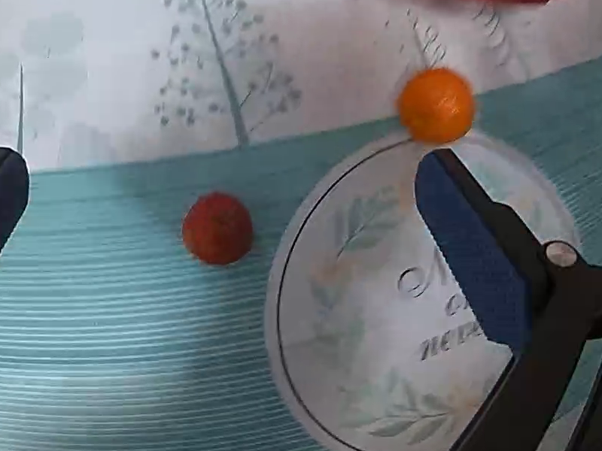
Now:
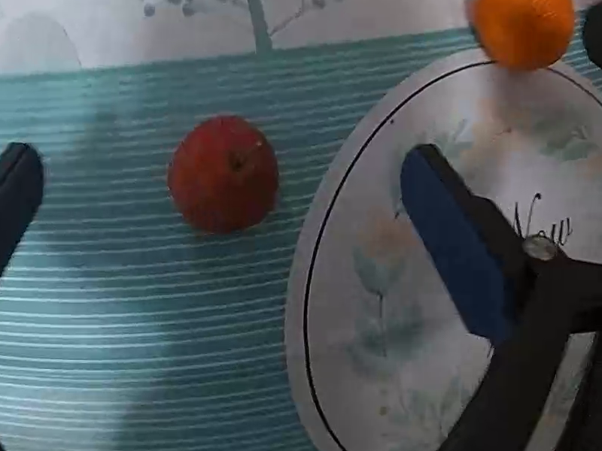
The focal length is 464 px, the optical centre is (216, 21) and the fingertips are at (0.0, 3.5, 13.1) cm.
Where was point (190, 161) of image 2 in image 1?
[191, 221]
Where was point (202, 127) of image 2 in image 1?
[201, 199]
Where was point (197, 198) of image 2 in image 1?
[198, 243]
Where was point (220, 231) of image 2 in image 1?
[212, 266]
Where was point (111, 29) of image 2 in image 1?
[137, 134]
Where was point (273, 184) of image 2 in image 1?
[250, 234]
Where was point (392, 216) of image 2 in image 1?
[336, 254]
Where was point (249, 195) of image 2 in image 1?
[233, 241]
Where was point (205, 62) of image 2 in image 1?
[203, 156]
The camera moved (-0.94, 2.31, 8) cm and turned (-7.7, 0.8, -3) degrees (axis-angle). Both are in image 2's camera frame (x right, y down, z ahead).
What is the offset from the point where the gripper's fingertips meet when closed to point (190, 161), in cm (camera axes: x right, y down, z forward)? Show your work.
In image 1: (191, 221)
Lens distortion: too large to triangulate
Depth by eye ≈ 12.9 cm
Right of the camera = (x - centre x) * depth / focal length = (190 - 216) * 12.9 / 464 = -0.7 cm
Down from the camera = (y - centre y) * depth / focal length = (161 - 21) * 12.9 / 464 = 3.9 cm
Offset = (right, down, depth) - fingertips = (-0.7, 3.9, 12.9) - (0.0, 3.5, 13.1) = (-0.7, 0.4, -0.2) cm
Is that point where the fingertips would close? yes
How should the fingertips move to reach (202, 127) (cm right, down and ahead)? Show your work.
In image 1: (201, 199)
Lens distortion: too large to triangulate
Depth by eye ≈ 13.7 cm
Right of the camera = (x - centre x) * depth / focal length = (202 - 216) * 13.7 / 464 = -0.4 cm
Down from the camera = (y - centre y) * depth / focal length = (127 - 21) * 13.7 / 464 = 3.1 cm
Offset = (right, down, depth) - fingertips = (-0.4, 3.1, 13.7) - (0.0, 3.5, 13.1) = (-0.4, -0.4, 0.6) cm
Is that point where the fingertips would close? maybe
